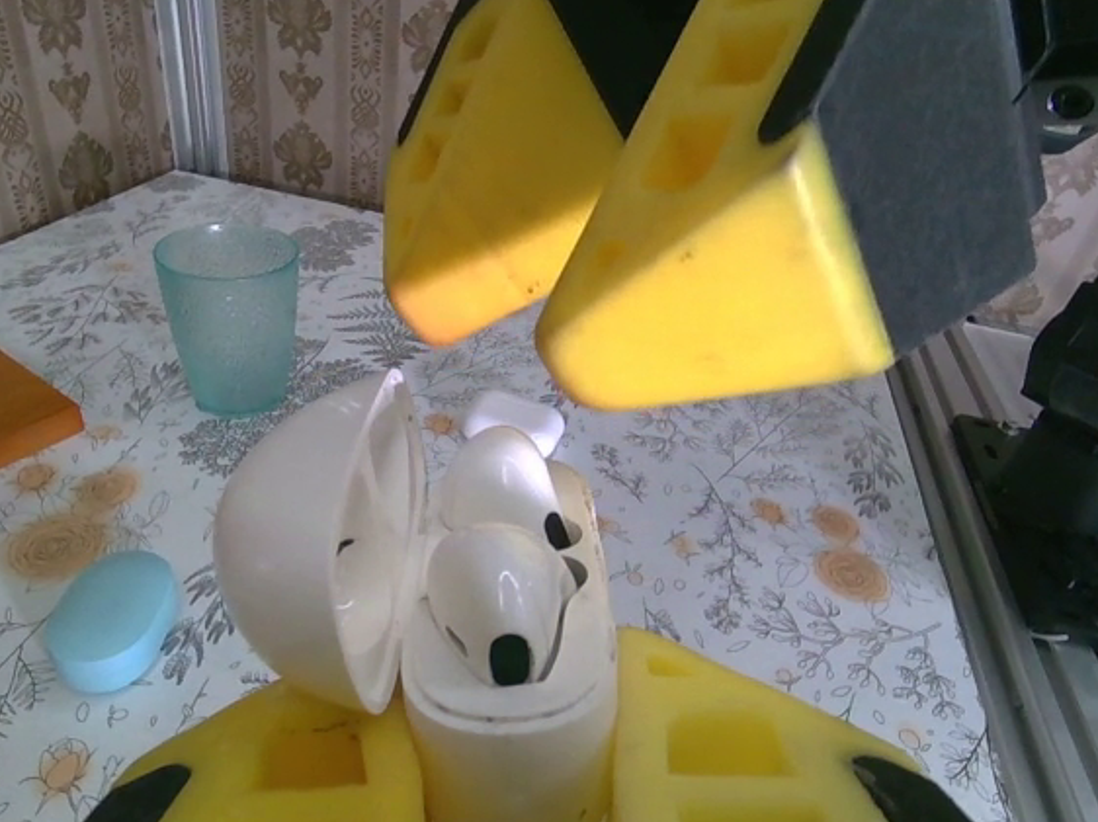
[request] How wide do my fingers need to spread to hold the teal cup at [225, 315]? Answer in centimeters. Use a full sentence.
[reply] The real width of the teal cup at [225, 315] is roughly 6.7 cm.
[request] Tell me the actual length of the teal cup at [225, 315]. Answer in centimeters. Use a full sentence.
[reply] The longest side of the teal cup at [225, 315] is approximately 11.2 cm.
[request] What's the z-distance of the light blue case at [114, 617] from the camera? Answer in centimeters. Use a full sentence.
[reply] The light blue case at [114, 617] is at a depth of 29.9 cm.
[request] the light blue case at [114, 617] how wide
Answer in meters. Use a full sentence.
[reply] To grasp the light blue case at [114, 617], the gripper must open about 0.046 m.
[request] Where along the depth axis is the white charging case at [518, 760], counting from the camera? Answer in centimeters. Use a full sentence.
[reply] Seen from the camera, the white charging case at [518, 760] lies at a depth of 6.3 cm.
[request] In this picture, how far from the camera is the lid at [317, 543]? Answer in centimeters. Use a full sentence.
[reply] From the lens, the lid at [317, 543] is about 6.3 cm away.
